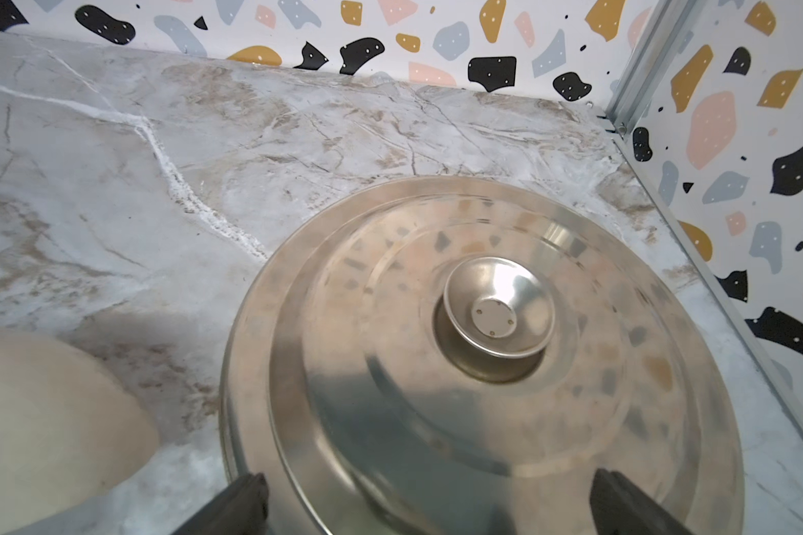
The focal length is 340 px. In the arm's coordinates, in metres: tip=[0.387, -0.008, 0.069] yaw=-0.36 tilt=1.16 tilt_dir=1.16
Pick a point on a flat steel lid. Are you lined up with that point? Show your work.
Flat steel lid: at (480, 361)
Where the gripper would land, going straight down: (420, 519)
Gap right in the image ≈ 0.025 m
Gap up in the image ≈ 0.059 m
Image right, in the arm's axes = (cos(yaw), sin(yaw)) = (cos(-0.36), sin(-0.36)) = (0.936, -0.352)
Image up, in the arm's axes = (-sin(yaw), cos(yaw)) = (0.352, 0.936)
Move = gap right × image right + gap up × image up = 0.025 × (0.936, -0.352) + 0.059 × (0.352, 0.936) = (0.044, 0.046) m
New position = tip + move = (0.387, -0.008) + (0.044, 0.046) = (0.431, 0.038) m
Length of the move = √(0.044² + 0.046²) = 0.064 m
Lined up (within 0.02 m)? 0.064 ≥ 0.02, so no
